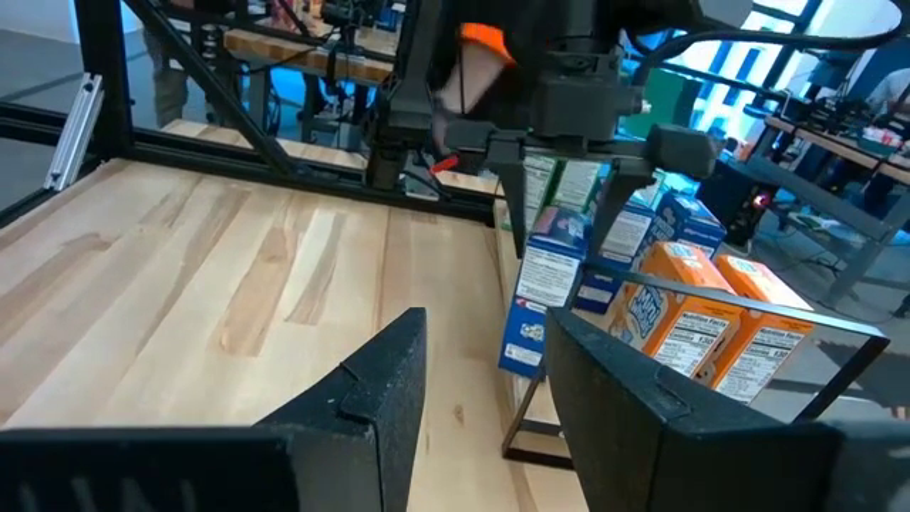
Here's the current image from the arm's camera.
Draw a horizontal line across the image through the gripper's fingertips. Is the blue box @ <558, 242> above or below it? In the image, the blue box @ <558, 242> is above the gripper's fingertips.
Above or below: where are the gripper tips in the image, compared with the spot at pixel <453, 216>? The gripper tips appear below the spot at pixel <453, 216> in the image.
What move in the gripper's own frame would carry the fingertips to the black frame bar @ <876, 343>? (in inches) Travel 10.2 in to the right, 4.0 in down and 6.3 in forward.
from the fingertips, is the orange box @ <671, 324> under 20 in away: yes
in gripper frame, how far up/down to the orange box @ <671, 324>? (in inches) The TCP, moving up or down in the end effector's frame to center on the orange box @ <671, 324>, needs to go 4.2 in down.
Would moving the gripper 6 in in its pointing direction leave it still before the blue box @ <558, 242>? yes
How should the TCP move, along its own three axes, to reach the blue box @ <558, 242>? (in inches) In the end effector's own frame, reaching the blue box @ <558, 242> takes a move of 2.4 in to the right, 2.0 in down and 8.2 in forward.
